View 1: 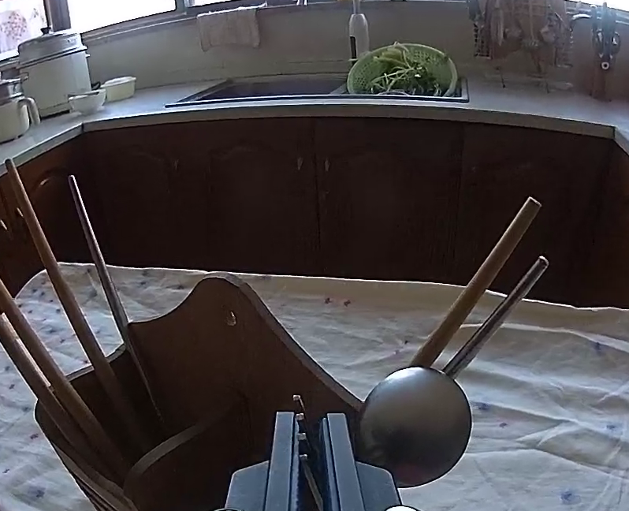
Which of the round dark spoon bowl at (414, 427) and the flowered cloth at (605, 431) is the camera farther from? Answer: the flowered cloth
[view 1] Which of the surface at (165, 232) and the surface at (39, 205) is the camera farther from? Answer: the surface at (165, 232)
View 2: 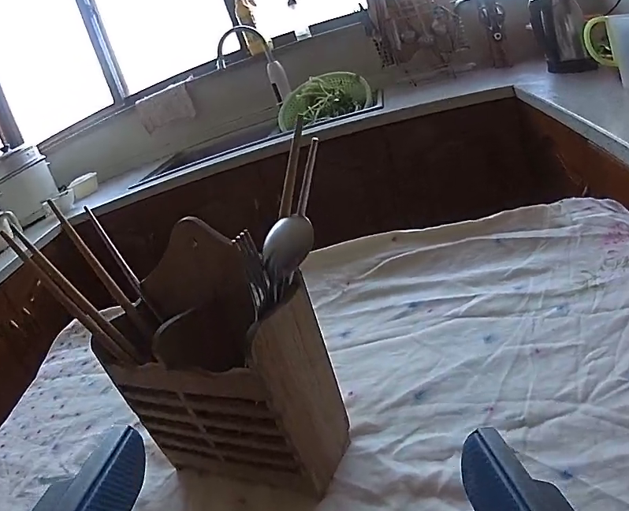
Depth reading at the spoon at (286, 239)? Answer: approximately 10.6 inches
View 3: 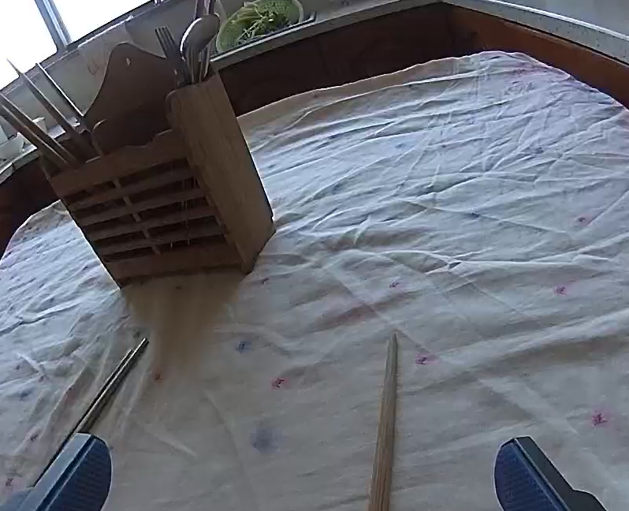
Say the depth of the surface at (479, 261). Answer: approximately 10.7 inches
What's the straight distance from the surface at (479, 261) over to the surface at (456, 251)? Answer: approximately 0.8 inches
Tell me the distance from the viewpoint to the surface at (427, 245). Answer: approximately 11.9 inches
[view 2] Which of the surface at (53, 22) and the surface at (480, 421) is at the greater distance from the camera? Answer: the surface at (53, 22)
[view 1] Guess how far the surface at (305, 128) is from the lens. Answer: approximately 45.1 inches
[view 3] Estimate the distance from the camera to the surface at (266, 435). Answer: approximately 8.7 inches
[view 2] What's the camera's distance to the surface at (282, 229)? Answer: approximately 10.7 inches
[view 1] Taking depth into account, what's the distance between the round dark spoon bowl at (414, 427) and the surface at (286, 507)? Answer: approximately 2.3 inches
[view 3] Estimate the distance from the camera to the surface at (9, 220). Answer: approximately 52.8 inches
